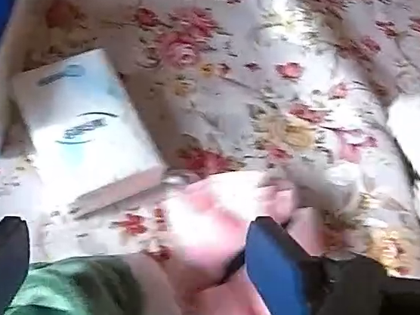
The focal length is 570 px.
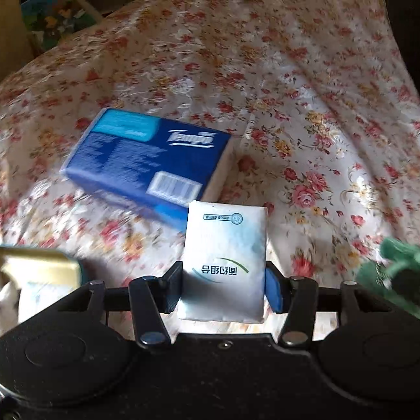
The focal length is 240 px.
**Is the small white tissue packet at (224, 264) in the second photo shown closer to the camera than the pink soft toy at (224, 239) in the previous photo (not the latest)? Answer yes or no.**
yes

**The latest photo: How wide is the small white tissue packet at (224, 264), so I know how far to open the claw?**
48 mm

